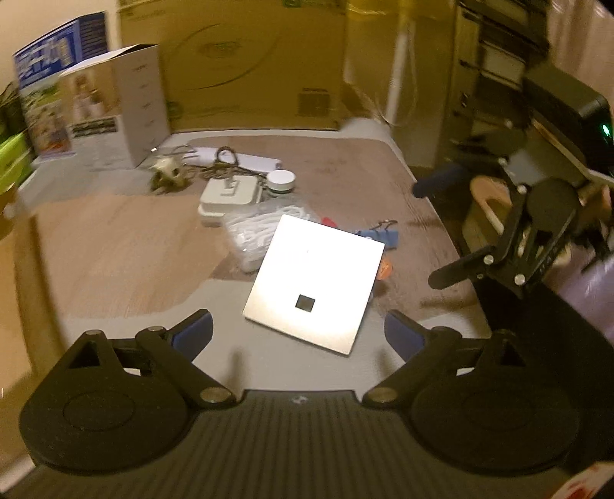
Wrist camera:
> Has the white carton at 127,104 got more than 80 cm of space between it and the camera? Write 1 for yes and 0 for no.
0
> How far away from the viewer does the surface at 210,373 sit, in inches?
~7.0 in
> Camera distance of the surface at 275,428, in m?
~0.050 m
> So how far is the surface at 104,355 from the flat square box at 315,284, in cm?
~15.9 cm
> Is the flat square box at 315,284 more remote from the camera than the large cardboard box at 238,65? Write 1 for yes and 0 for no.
0
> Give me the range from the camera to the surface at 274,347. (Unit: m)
~0.198 m
